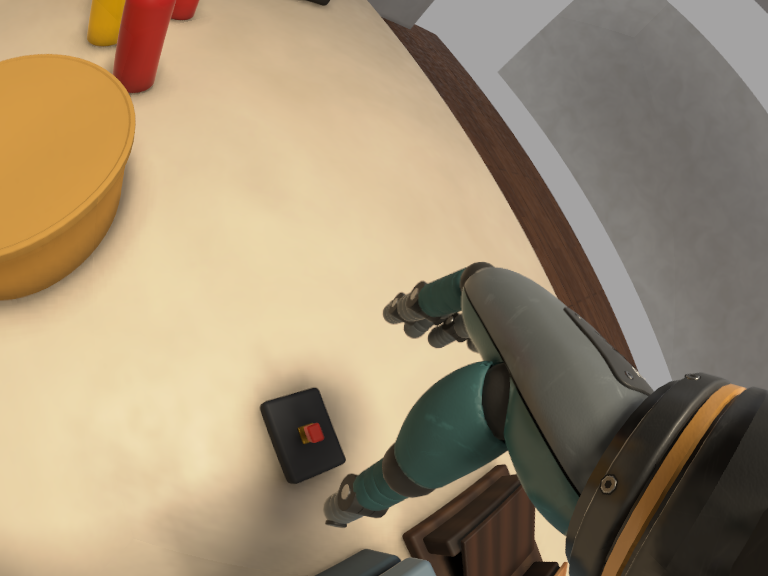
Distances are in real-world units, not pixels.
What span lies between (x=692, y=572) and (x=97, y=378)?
0.359m

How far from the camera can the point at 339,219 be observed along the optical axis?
48.6cm

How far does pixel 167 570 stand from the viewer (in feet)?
0.661

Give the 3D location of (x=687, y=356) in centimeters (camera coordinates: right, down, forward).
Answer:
(441.2, 99.6, 405.9)

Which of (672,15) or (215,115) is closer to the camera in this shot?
(215,115)

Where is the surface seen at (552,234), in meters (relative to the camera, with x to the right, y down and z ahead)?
(1.670, -0.530, 3.390)

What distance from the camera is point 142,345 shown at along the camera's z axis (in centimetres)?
27.9

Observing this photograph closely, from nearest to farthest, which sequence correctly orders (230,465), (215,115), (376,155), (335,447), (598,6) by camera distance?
(230,465), (335,447), (215,115), (376,155), (598,6)

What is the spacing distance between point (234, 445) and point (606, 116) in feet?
20.364

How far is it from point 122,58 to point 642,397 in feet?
1.849

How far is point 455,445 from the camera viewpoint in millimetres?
94

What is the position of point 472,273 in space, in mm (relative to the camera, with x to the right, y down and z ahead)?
(34, -6, 140)

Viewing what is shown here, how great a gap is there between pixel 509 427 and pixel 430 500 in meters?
0.353

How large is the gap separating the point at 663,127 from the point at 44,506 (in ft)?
20.392

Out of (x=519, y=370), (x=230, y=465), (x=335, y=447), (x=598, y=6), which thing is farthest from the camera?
(x=598, y=6)

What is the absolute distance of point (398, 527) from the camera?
334 millimetres

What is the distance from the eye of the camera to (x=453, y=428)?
94mm

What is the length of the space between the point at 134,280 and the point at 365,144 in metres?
0.438

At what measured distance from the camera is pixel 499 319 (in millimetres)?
106

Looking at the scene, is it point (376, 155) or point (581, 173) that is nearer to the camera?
point (376, 155)

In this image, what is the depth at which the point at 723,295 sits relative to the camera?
141.39 inches

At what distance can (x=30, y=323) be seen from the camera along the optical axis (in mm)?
219
